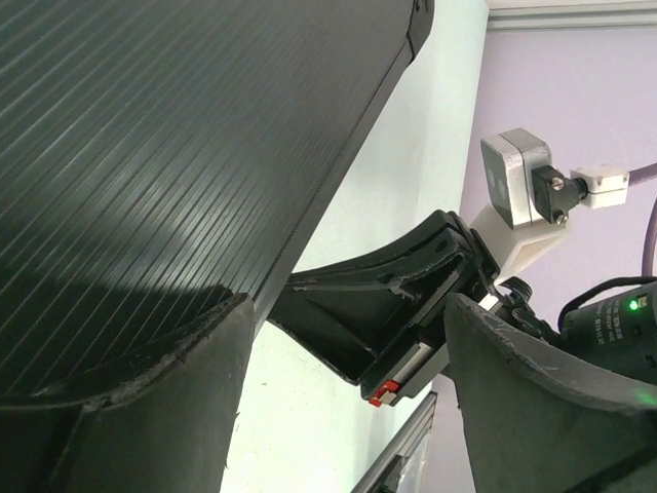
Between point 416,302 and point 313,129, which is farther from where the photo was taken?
point 416,302

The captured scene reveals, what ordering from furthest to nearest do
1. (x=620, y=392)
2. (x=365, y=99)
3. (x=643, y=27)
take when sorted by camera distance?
(x=643, y=27) → (x=365, y=99) → (x=620, y=392)

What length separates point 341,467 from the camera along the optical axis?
52.1 centimetres

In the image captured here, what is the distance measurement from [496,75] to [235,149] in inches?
30.44

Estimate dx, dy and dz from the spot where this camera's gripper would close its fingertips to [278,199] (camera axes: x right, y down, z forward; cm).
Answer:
(-2.3, -3.5, 1.1)

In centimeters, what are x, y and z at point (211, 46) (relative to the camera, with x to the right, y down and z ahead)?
(-3.2, -5.6, 12.4)

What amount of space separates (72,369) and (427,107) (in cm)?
52.4

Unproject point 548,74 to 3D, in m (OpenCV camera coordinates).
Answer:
(0.378, -0.295, 0.736)

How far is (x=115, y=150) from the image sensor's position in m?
0.105

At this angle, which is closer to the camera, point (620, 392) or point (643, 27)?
point (620, 392)

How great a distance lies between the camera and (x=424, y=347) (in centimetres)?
22.3

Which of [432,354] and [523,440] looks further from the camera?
[432,354]

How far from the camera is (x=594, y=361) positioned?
21.1 centimetres

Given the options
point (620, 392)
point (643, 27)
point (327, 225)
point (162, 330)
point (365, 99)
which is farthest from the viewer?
point (643, 27)

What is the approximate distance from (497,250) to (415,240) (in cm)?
4.3

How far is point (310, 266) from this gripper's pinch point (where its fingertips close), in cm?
22.9

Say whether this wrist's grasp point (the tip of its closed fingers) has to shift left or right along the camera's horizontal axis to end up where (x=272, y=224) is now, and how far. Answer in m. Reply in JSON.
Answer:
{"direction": "left", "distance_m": 0.026}

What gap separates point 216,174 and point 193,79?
0.027 metres

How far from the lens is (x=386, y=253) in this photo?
0.246m

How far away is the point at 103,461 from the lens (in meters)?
0.064

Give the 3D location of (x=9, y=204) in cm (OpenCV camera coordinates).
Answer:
(-6.2, -0.8, 8.8)

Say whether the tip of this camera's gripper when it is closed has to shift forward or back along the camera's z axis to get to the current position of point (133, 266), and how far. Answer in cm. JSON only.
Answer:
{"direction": "back", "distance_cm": 3.5}

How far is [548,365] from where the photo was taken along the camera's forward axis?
8.2 centimetres

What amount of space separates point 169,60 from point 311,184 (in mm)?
76

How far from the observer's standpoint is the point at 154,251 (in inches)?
4.66

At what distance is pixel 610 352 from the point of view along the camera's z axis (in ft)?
0.670

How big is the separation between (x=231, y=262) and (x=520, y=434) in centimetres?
9.8
